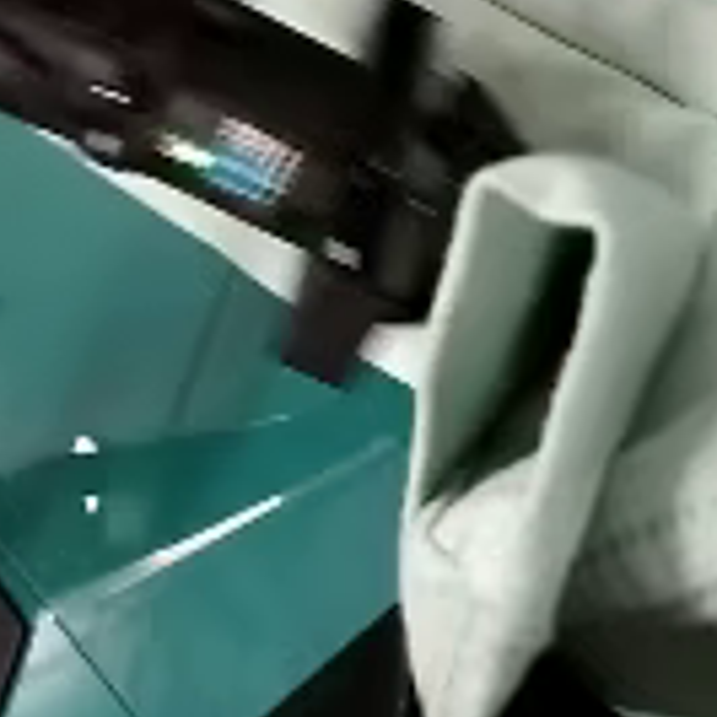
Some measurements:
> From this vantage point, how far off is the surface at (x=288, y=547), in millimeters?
549 mm
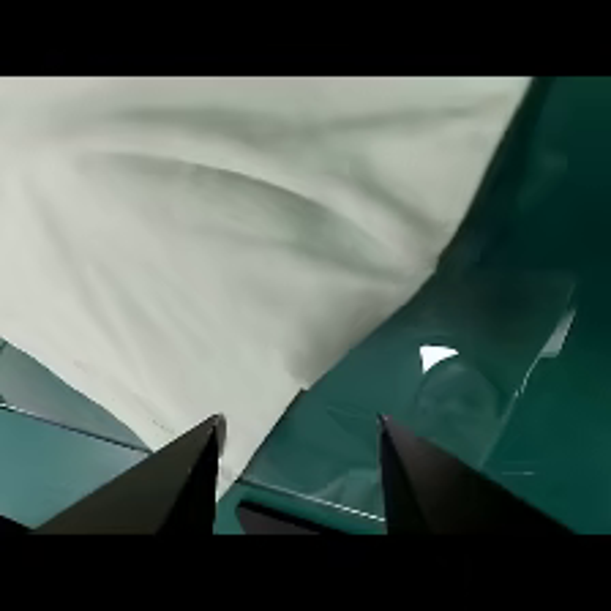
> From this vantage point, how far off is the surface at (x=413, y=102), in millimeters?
160 mm
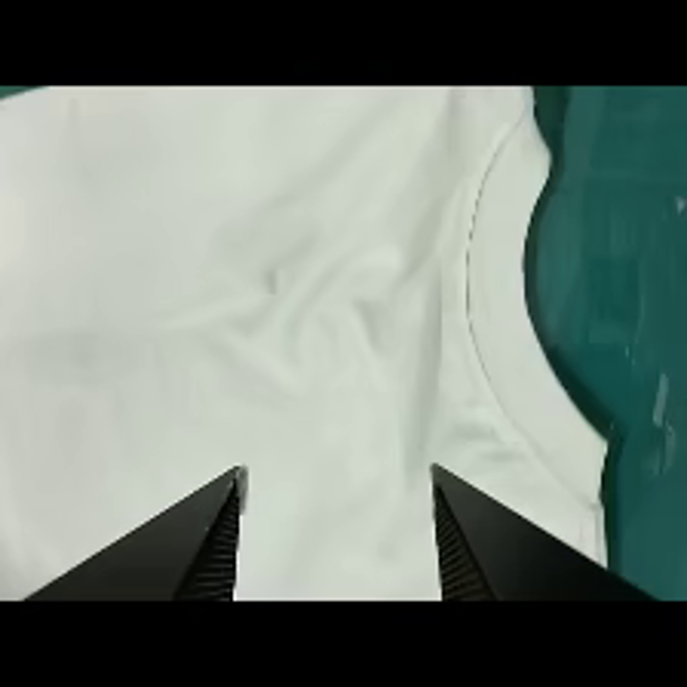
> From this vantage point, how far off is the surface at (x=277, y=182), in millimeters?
356 mm
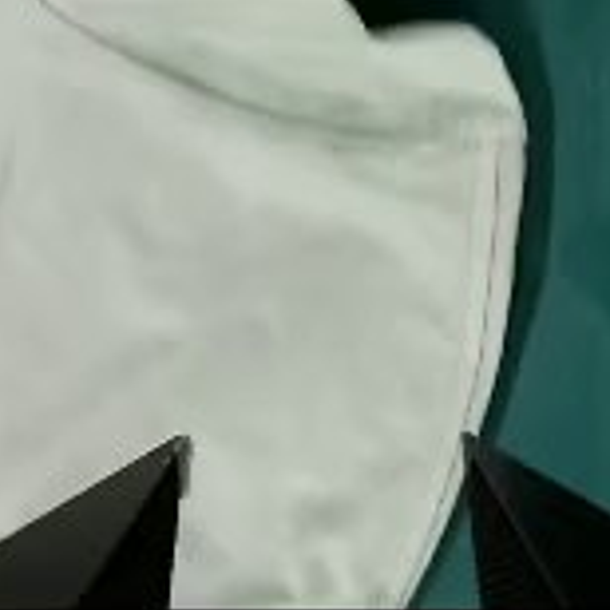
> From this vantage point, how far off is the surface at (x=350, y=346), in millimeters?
306 mm
